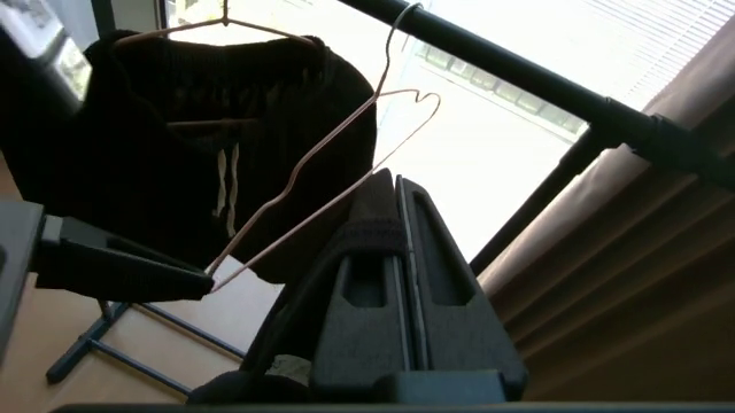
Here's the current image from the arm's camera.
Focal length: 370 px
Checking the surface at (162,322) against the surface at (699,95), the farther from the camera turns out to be the surface at (162,322).
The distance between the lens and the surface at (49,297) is 119 cm.
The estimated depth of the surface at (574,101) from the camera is 29 cm.
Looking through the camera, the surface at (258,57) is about 45 cm away.
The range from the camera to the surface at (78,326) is 117 cm.
